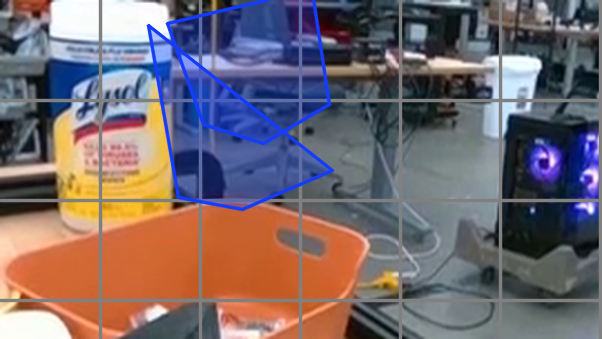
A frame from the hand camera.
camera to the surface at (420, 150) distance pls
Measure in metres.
4.29
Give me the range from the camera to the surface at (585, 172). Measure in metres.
2.41
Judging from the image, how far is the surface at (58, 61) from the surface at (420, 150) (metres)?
3.74
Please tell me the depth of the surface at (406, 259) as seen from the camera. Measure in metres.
2.77
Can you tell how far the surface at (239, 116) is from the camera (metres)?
3.53
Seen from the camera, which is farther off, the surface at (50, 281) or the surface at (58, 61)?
surface at (58, 61)
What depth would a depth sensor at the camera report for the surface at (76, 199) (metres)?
0.69
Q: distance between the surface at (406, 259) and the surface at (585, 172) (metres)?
0.75
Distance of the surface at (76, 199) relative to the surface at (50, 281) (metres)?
0.24
